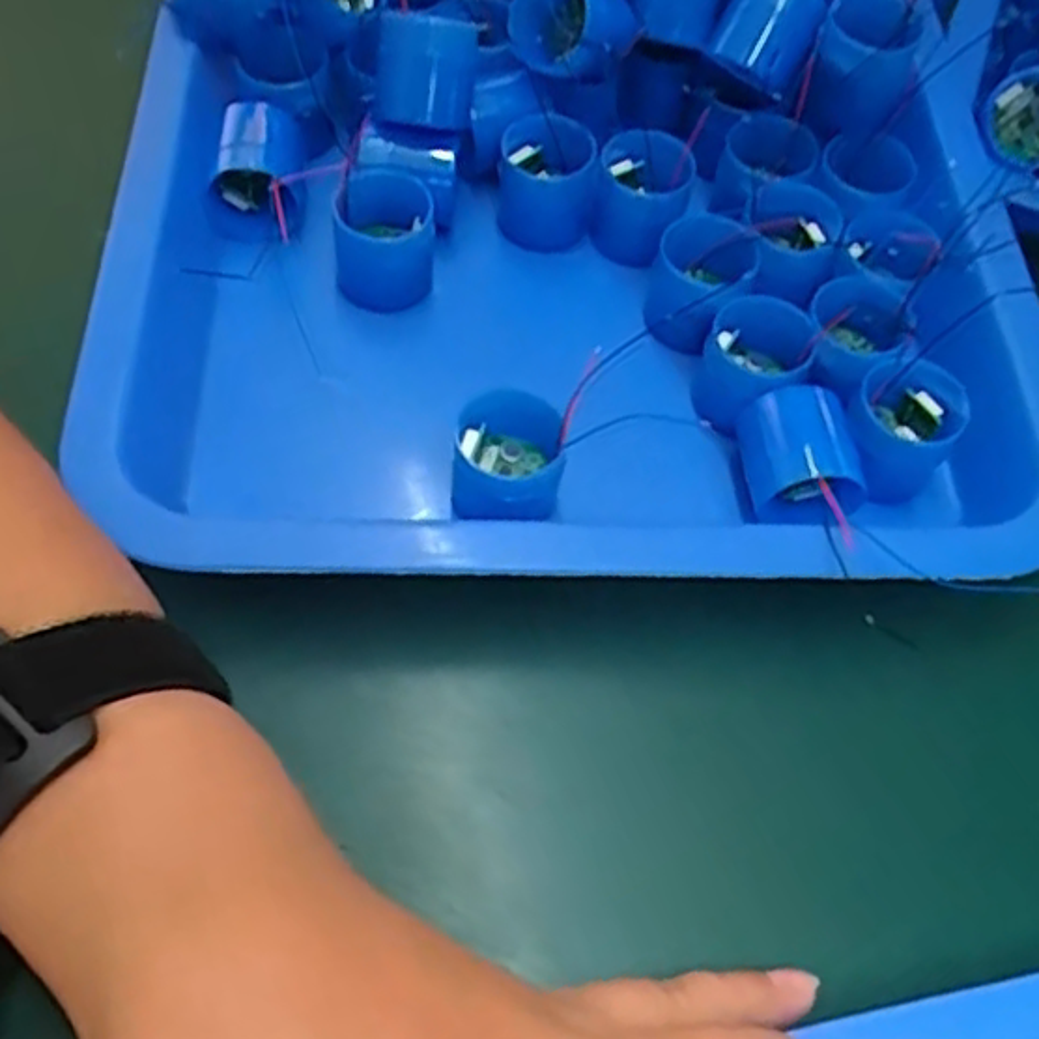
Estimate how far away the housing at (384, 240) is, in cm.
32.8
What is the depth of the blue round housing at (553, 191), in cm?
33.9
